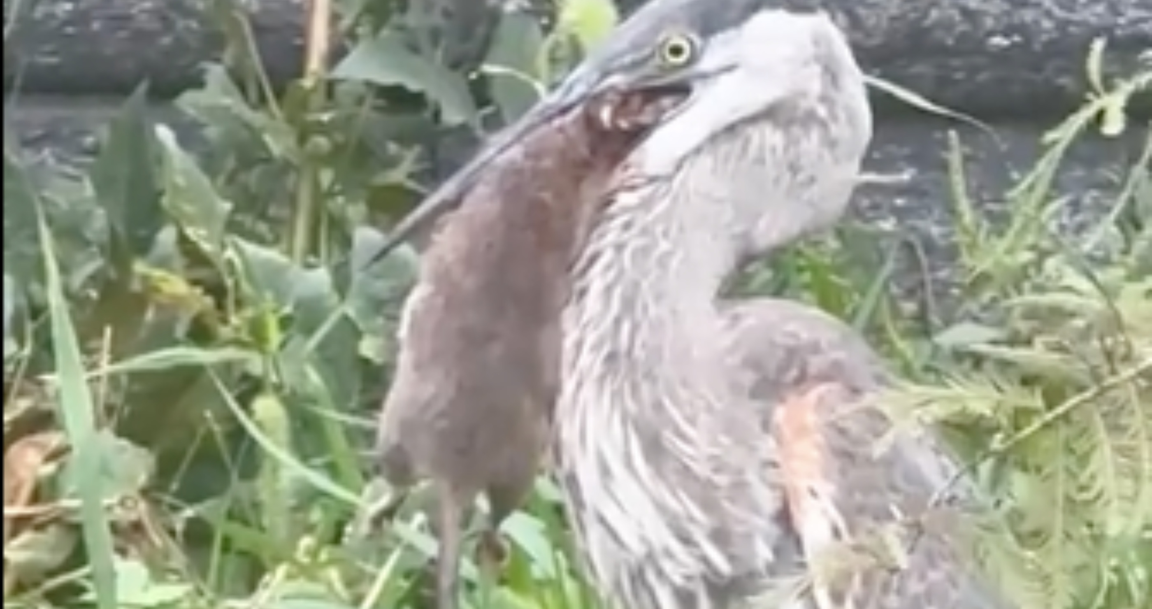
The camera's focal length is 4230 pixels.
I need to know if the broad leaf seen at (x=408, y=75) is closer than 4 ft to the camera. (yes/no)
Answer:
no
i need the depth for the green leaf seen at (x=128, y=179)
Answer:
The green leaf seen at (x=128, y=179) sits about 6.0 ft away.
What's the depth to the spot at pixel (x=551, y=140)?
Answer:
Around 5.4 ft.
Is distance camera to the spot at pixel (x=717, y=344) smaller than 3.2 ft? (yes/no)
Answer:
no
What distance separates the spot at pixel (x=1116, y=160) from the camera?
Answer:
The spot at pixel (x=1116, y=160) sits about 6.8 ft away.
